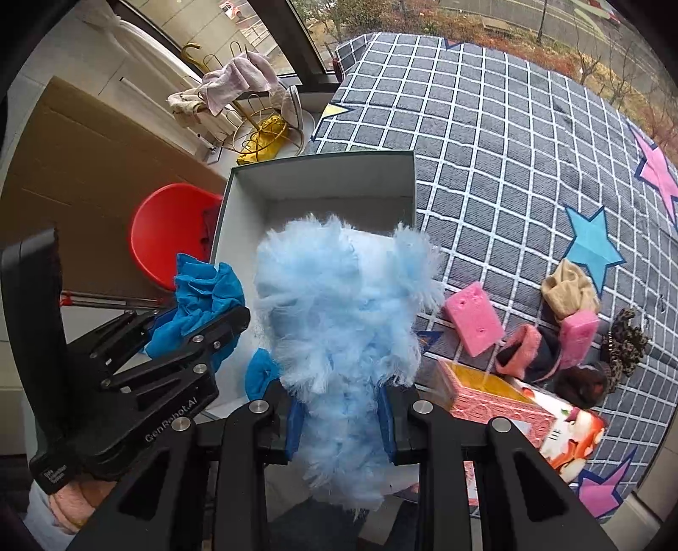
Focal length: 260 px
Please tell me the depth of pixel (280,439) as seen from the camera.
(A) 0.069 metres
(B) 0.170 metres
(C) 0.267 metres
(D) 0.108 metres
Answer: (A) 0.069 metres
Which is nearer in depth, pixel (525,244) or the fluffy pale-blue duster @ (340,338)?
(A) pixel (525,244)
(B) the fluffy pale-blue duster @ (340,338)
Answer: (B) the fluffy pale-blue duster @ (340,338)
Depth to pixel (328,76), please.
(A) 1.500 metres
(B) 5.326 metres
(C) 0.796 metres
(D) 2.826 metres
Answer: (C) 0.796 metres
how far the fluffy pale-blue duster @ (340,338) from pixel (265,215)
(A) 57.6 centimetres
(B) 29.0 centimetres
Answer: (B) 29.0 centimetres
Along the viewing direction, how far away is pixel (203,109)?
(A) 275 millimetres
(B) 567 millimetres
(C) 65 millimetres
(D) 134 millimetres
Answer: (B) 567 millimetres
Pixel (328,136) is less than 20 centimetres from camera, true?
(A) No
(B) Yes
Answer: (A) No
